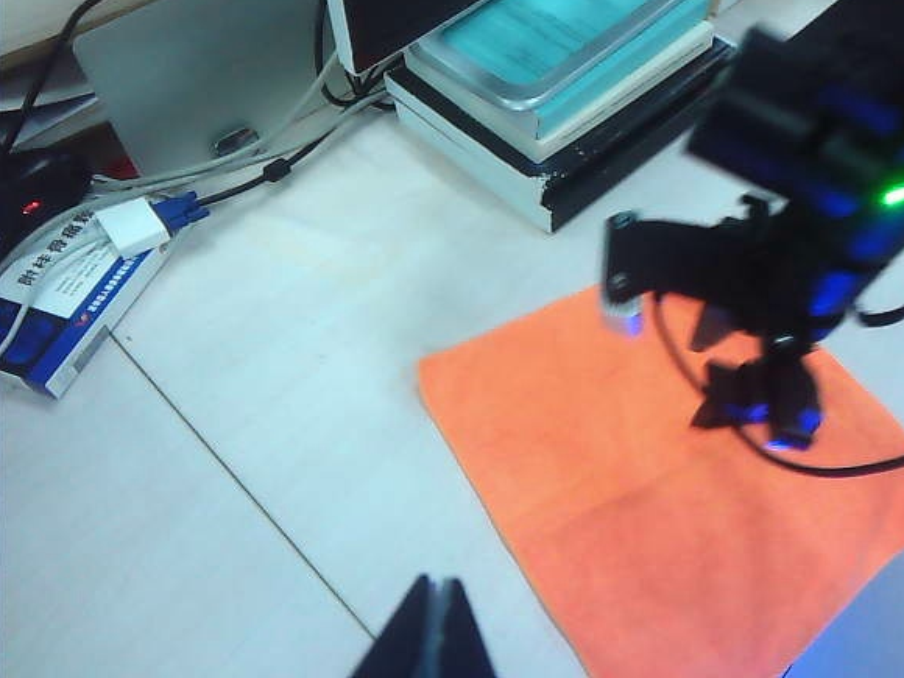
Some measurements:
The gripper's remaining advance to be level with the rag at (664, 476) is 31.8 centimetres.
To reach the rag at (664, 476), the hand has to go right.
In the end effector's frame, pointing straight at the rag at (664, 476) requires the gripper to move down.
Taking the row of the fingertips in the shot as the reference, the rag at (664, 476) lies above it.
